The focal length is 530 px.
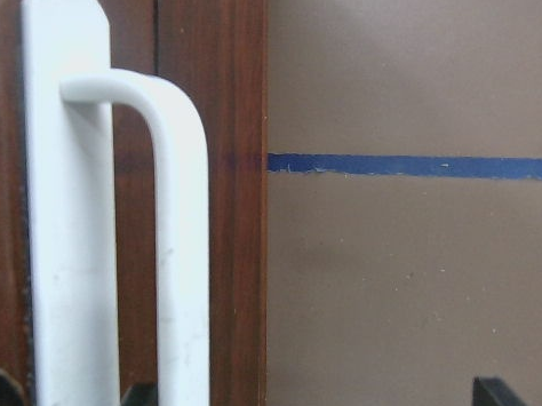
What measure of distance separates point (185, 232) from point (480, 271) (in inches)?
7.21

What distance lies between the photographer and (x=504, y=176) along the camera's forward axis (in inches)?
9.67

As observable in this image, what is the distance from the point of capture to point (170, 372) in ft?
0.382

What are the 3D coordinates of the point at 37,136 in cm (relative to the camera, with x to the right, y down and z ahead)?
(-5.1, -1.4, 11.5)

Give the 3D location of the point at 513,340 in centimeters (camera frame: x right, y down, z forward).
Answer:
(11.5, 6.5, 25.1)

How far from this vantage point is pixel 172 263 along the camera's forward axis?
11.5 centimetres

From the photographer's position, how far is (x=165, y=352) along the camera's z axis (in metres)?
0.116

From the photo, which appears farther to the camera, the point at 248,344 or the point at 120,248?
the point at 248,344

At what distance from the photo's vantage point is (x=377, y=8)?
25.8 cm

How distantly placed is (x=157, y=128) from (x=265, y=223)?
0.563 feet

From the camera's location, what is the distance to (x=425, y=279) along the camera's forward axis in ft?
0.858

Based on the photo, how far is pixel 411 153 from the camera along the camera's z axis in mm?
259

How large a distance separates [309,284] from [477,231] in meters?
0.088

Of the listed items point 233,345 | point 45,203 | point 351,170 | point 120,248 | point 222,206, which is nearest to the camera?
point 45,203

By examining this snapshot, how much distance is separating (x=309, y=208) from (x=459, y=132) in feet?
0.271

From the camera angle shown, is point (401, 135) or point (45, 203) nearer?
point (45, 203)

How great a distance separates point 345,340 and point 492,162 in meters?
0.115

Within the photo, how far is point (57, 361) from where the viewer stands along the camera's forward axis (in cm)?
12.2

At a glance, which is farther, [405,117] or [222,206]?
[405,117]

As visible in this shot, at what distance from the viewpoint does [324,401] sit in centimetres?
28.5

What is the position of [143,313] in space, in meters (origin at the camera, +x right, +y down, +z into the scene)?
(-0.039, 0.034, 0.164)

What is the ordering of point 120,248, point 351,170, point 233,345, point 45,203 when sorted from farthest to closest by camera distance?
point 351,170, point 233,345, point 120,248, point 45,203

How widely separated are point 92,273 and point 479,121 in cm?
19.2
